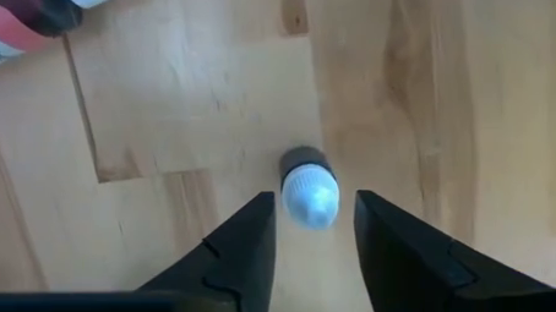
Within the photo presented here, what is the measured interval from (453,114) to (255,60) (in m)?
0.077

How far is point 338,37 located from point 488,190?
8.4cm

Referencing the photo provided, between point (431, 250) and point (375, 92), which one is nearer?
point (431, 250)

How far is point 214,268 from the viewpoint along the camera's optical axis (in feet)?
0.215

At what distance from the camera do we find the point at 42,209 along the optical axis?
0.155 m

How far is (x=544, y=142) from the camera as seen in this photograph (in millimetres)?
150

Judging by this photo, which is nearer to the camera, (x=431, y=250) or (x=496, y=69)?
(x=431, y=250)

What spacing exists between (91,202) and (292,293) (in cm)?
8.7

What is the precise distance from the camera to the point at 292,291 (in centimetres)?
16.5

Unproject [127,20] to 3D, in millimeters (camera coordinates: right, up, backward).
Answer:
(-53, 48, -139)

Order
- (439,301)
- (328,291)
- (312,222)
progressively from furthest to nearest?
(328,291) > (312,222) > (439,301)

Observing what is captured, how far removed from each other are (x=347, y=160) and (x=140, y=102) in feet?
0.262

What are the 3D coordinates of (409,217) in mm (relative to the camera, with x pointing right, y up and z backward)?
(29, -13, -87)

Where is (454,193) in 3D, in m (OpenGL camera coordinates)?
(0.069, -0.015, -0.155)

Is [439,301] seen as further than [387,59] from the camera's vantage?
No

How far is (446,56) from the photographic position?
143 mm

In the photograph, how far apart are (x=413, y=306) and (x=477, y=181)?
0.328 feet

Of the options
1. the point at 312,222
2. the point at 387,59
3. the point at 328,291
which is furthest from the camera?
the point at 328,291

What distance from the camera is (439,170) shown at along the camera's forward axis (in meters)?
0.153

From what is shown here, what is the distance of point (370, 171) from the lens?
15.3 cm

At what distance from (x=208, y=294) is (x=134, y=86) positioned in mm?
107

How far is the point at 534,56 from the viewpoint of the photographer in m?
0.142

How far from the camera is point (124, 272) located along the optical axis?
0.531 feet
